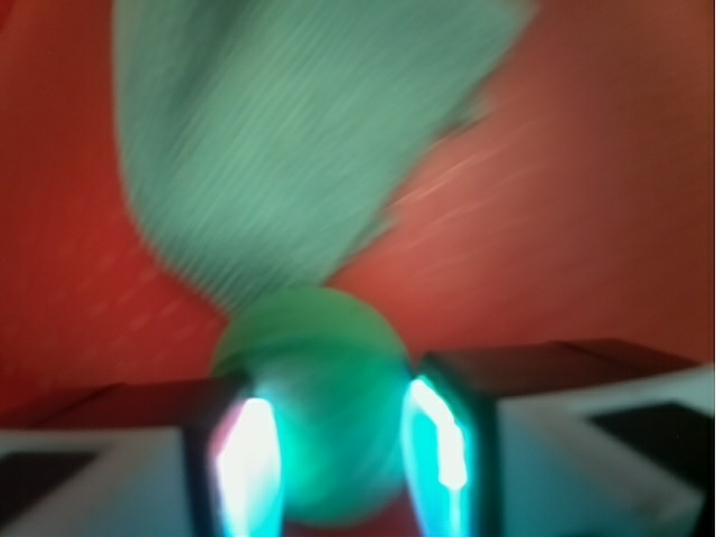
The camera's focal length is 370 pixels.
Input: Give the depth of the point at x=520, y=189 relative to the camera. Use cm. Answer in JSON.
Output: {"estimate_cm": 9.2}
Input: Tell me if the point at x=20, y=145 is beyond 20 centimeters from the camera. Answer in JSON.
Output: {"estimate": false}
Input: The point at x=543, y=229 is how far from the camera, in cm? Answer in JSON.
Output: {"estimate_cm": 9.3}
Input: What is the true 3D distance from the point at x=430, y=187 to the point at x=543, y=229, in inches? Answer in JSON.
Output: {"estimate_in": 1.2}
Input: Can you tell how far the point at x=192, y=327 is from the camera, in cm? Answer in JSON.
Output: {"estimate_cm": 9.1}
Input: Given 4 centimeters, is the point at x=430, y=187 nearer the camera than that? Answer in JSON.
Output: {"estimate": false}
